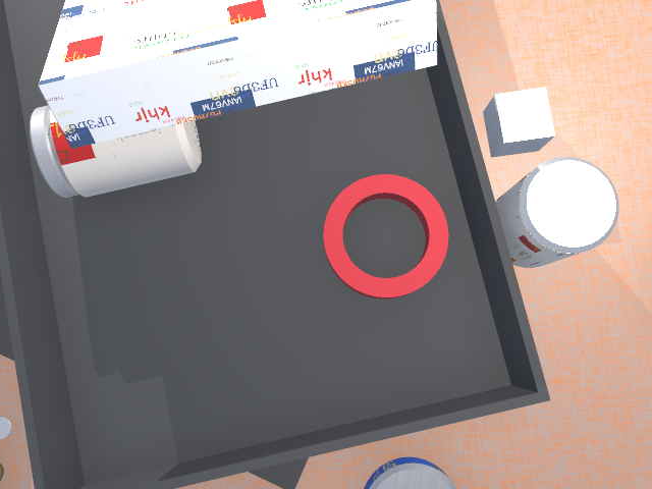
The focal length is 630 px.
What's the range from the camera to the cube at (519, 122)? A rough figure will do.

544mm

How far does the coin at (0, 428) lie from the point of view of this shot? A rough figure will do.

553mm

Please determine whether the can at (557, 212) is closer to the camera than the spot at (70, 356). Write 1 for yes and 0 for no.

1

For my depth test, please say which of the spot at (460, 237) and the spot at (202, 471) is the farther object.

The spot at (460, 237)

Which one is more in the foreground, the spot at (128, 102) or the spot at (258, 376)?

The spot at (128, 102)

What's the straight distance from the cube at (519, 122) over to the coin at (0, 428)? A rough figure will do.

531mm

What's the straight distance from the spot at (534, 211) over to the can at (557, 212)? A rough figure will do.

17mm

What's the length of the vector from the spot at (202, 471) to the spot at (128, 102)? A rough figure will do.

281mm

